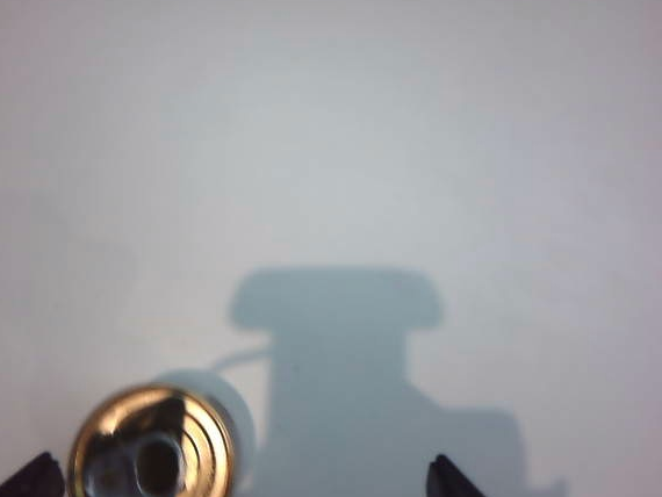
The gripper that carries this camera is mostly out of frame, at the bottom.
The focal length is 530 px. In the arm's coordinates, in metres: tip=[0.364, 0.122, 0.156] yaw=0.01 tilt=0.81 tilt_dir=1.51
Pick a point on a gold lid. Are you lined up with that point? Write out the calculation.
Gold lid: pixel (152, 453)
Where the gripper would land if it went straight down: (255, 437)
Error right in the picture ≈ -0.035 m
Error up in the picture ≈ -0.004 m
Picture right, in the arm's axes = (cos(yaw), sin(yaw)) = (cos(0.01), sin(0.01)) = (1.000, 0.010)
Picture up, in the arm's axes = (-sin(yaw), cos(yaw)) = (-0.010, 1.000)
Move = error right × picture right + error up × picture up = -0.035 × (1.000, 0.010) + (-0.004) × (-0.010, 1.000) = (-0.035, -0.004) m
Target = tip + move = (0.364, 0.122) + (-0.035, -0.004) = (0.329, 0.118) m
Length of the move = √((-0.035)² + (-0.004)²) = 0.035 m
Lined up (within 0.02 m)? 0.035 ≥ 0.02, so no
